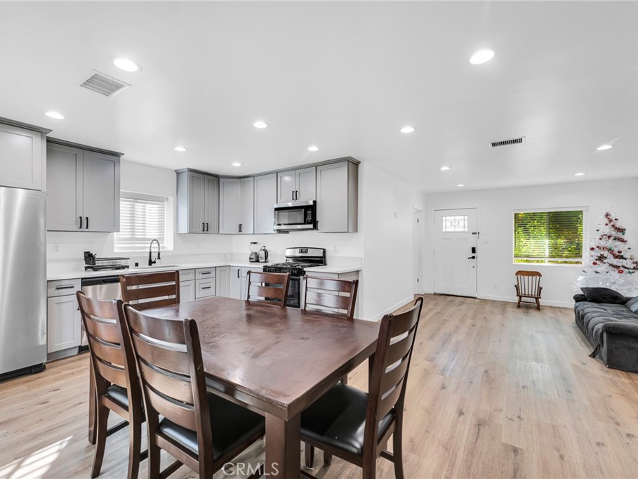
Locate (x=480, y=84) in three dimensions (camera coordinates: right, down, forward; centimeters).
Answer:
(114, -110, 224)

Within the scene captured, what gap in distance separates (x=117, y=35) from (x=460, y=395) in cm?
351

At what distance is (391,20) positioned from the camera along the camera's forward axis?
1585 millimetres

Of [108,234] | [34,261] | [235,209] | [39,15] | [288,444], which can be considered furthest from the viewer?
[235,209]

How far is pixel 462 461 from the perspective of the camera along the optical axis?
1.87 metres

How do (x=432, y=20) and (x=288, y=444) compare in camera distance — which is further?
(x=432, y=20)

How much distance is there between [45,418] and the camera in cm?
214

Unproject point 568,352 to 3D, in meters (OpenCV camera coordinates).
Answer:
(2.90, 1.31, 3.72)

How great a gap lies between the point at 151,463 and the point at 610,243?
690 cm

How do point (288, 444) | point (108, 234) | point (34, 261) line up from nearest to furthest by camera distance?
point (288, 444)
point (34, 261)
point (108, 234)

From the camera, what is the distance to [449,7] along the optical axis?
150 cm

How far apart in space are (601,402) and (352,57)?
3.27 metres

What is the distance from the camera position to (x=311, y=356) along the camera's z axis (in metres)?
1.33

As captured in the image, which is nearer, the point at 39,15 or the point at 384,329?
the point at 384,329

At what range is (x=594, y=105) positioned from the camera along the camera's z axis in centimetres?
261

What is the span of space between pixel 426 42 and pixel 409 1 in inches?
13.6

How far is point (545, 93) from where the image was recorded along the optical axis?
2414 millimetres

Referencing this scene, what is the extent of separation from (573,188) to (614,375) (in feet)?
13.5

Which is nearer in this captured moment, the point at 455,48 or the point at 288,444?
the point at 288,444

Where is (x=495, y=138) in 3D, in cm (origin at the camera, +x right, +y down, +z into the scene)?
(189, -109, 341)

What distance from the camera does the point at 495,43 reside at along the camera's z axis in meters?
1.78

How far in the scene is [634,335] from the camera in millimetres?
3119

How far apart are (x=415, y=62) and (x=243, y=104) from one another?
4.42 feet
